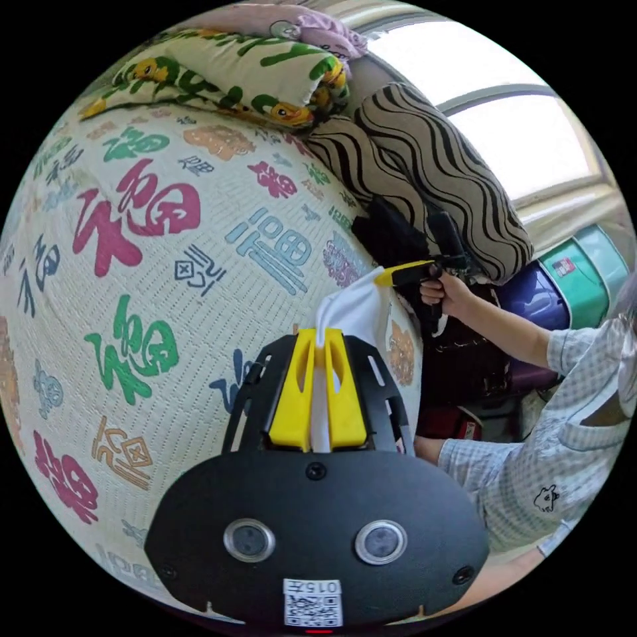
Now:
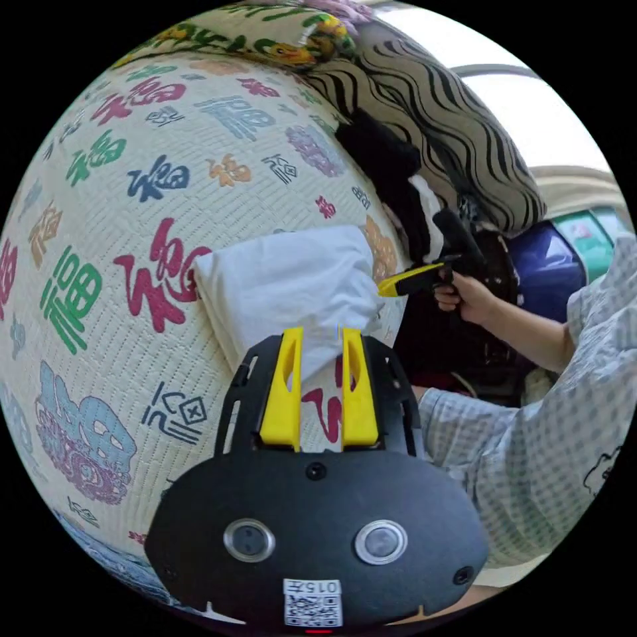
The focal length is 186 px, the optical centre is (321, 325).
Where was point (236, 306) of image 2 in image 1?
hidden
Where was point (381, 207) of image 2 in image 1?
[397, 298]
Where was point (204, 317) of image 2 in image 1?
hidden
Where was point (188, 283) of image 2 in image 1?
hidden
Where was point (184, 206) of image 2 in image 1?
hidden
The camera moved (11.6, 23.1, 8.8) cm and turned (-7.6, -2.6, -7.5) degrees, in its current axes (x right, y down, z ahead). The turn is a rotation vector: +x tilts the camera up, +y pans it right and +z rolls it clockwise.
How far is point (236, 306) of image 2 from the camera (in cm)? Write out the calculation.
In image 1: hidden, so can't triangulate
Depth ≈ 17.3 cm
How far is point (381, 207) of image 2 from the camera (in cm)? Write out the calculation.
In image 1: (397, 298)
Lens distortion: too large to triangulate
Depth ≈ 49.1 cm
